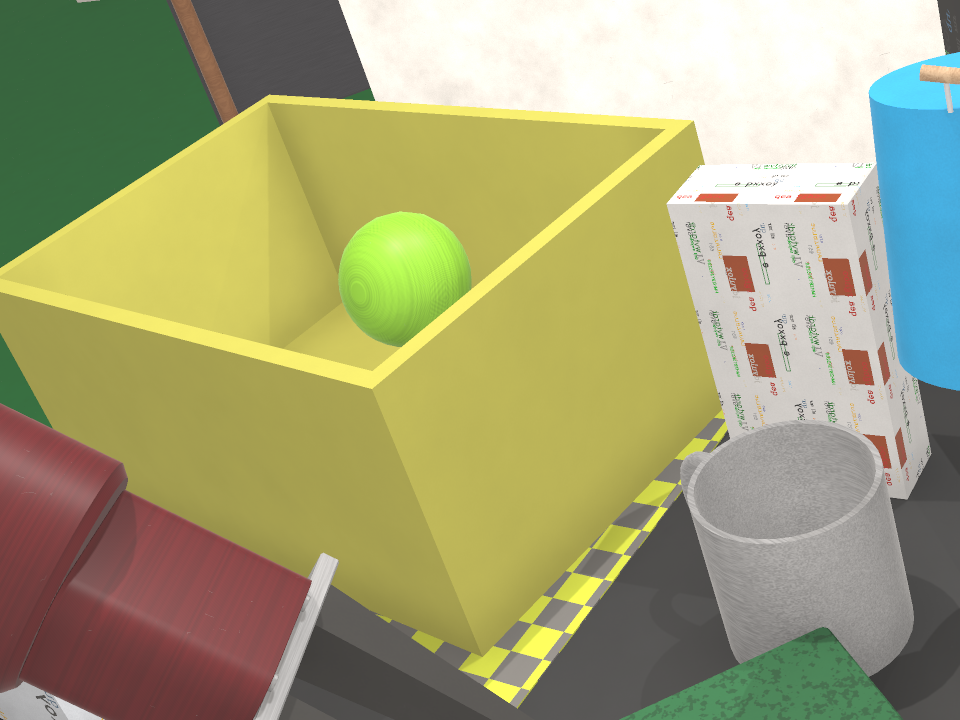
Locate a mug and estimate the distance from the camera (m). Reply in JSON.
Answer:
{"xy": [810, 568], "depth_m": 0.643}

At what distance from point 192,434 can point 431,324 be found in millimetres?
202

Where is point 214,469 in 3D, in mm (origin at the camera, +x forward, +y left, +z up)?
(858, 152, -63)

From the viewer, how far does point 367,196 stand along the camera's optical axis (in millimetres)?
1053

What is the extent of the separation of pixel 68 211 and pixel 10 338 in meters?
3.23

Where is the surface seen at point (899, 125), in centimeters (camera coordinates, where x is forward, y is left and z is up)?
(55.1, -15.4, 8.6)

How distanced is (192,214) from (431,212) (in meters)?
0.17

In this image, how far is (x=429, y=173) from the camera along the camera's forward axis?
989 millimetres

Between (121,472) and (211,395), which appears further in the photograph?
(211,395)

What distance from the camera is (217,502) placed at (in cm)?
88.4

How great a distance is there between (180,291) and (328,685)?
25.61 inches

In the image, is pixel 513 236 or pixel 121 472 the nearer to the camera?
pixel 121 472

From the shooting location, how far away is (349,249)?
891 mm

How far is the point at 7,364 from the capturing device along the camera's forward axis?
3342mm

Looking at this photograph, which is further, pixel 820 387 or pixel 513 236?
pixel 513 236

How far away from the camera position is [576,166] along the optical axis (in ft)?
2.92

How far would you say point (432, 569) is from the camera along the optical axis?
0.75 m

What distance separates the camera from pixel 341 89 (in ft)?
7.77
